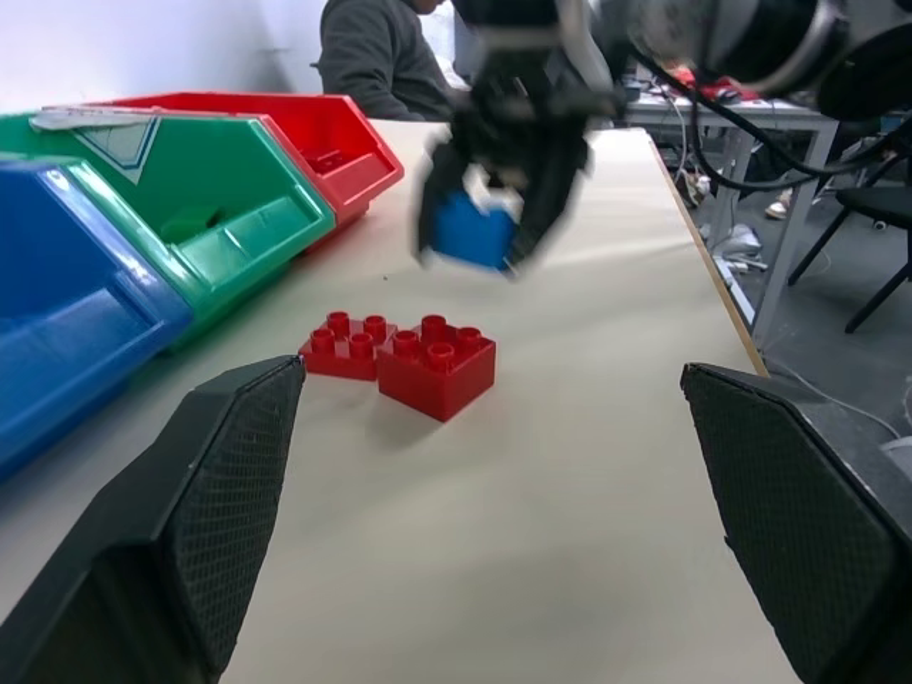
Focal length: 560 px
[request] Is the red block at pixel (435,366) small enough across to fit a 6cm opening? Return a boolean.
[reply] True
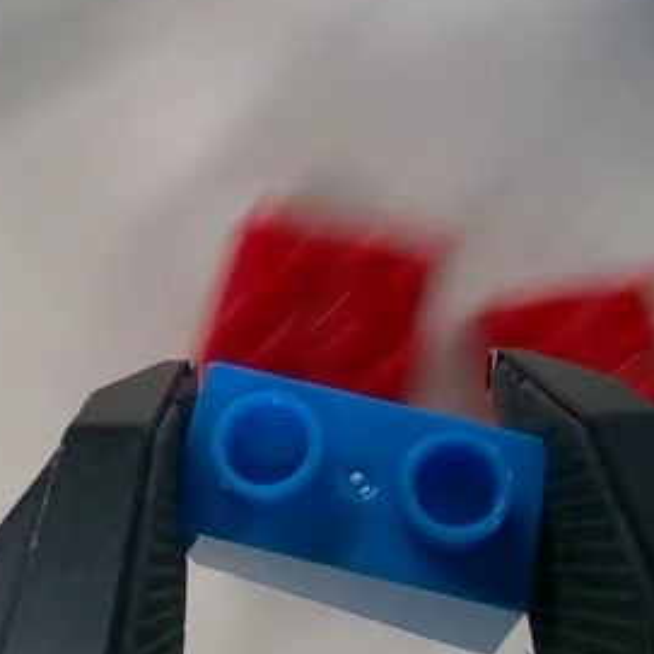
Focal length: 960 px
[request] Is the small studded blue plastic brick at pixel (314,474) small enough across to fit a 2.8cm opening? Return a boolean.
[reply] True
